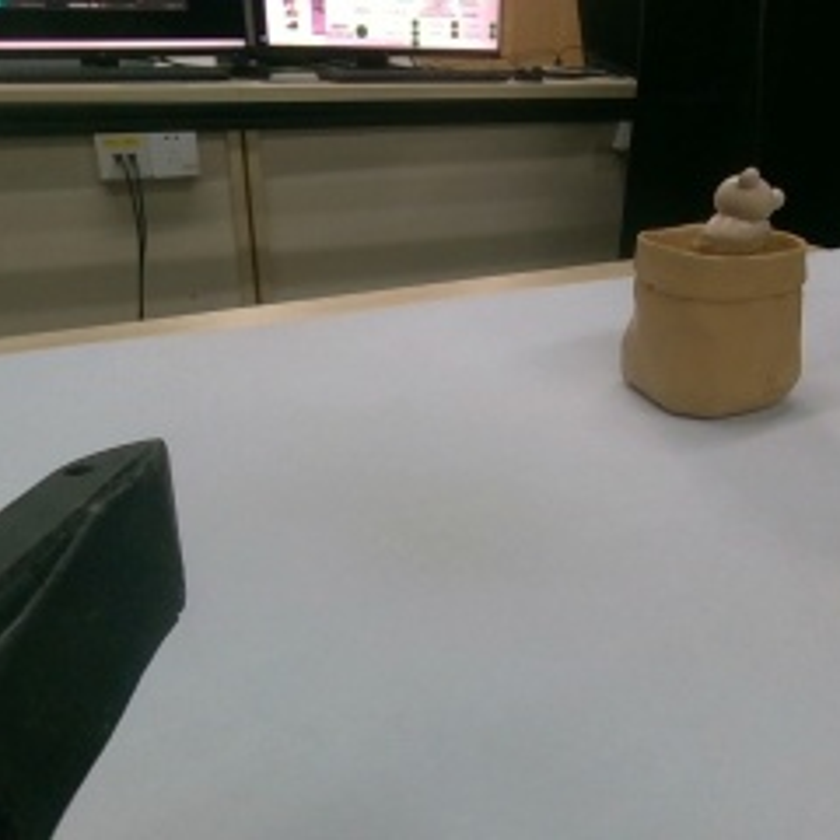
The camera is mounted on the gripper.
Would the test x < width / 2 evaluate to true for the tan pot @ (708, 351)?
no
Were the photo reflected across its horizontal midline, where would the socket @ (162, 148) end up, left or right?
left
